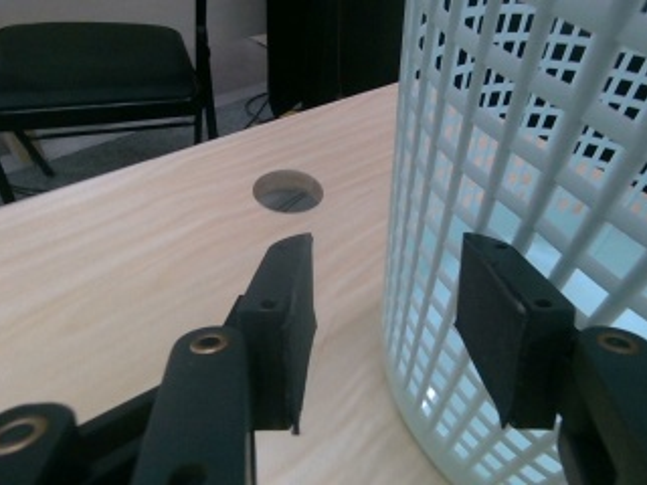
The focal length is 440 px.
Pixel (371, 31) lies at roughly 131.2 cm from the camera.
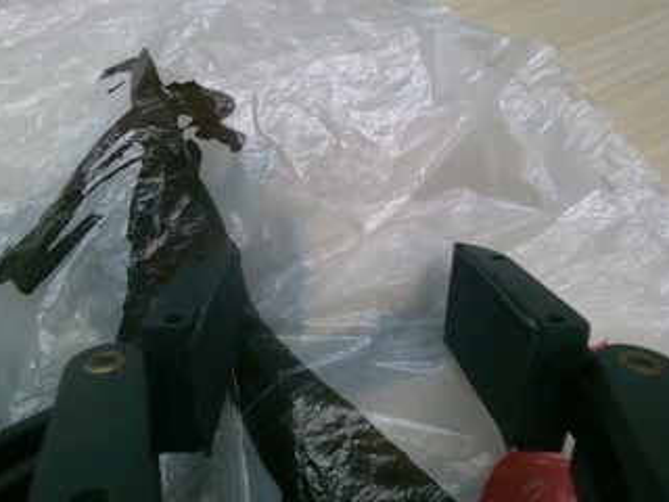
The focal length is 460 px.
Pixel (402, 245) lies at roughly 11.3 cm from the camera.
